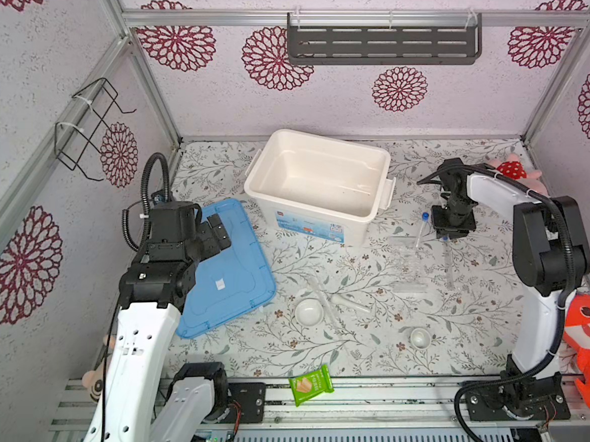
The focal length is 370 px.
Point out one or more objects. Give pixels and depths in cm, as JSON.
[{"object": "white plastic storage bin", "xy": [301, 185], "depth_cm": 111.6}, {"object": "white round dish small", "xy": [420, 338], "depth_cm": 82.9}, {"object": "aluminium front rail", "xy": [355, 404], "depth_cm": 76.8}, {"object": "white round dish large", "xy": [309, 311], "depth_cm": 86.5}, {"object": "green snack packet", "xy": [306, 387], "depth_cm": 76.4}, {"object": "clear glass test tube", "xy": [339, 300], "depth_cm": 88.4}]
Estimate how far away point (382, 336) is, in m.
0.84
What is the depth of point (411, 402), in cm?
76.6
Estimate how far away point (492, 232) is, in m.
1.02
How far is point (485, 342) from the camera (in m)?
0.83
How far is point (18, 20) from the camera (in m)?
0.66
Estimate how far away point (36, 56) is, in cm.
70.0
